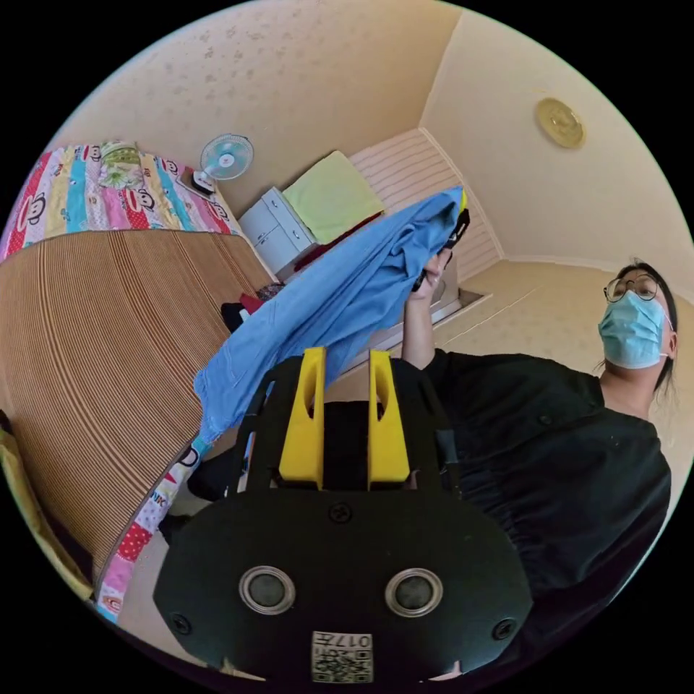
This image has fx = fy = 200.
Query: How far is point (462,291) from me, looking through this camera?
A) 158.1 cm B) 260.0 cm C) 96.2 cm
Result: B
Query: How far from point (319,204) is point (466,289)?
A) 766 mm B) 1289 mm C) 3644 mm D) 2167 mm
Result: D
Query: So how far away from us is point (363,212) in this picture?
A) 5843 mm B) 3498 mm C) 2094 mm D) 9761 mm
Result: C
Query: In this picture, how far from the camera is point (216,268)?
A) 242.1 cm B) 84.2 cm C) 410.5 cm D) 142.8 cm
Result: B
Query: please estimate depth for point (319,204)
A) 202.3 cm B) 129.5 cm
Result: A
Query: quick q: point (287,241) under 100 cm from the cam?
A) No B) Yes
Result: A
